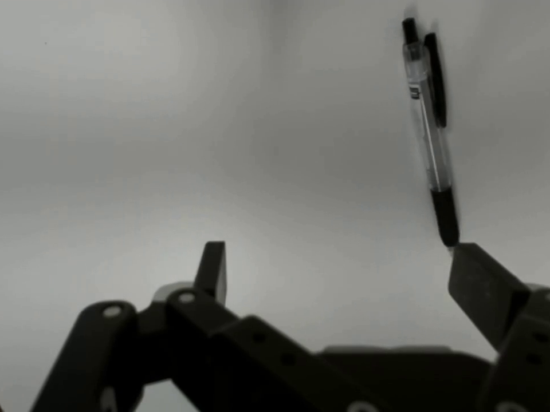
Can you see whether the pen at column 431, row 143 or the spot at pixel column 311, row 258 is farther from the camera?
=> spot at pixel column 311, row 258
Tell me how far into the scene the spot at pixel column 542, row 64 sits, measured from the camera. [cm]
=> 20.5
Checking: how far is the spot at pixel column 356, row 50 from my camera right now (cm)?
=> 19.8
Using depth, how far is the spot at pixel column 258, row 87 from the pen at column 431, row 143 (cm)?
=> 9.5
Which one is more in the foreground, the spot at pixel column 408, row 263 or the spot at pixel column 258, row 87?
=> spot at pixel column 258, row 87
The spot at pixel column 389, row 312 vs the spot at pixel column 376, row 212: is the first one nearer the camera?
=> Nope.
